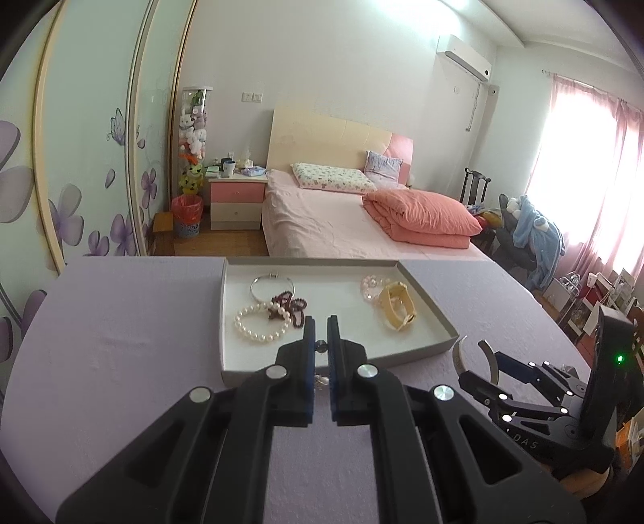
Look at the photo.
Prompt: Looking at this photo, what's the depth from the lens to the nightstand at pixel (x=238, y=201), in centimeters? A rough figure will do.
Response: 187 centimeters

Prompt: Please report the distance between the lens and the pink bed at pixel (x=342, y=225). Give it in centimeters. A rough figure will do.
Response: 142 centimeters

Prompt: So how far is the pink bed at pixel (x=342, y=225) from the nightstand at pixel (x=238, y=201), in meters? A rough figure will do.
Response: 0.95 meters

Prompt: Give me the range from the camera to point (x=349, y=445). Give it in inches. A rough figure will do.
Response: 8 inches

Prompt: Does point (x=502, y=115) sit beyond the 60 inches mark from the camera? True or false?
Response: True

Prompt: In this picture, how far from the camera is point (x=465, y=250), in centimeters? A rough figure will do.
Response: 151 centimeters

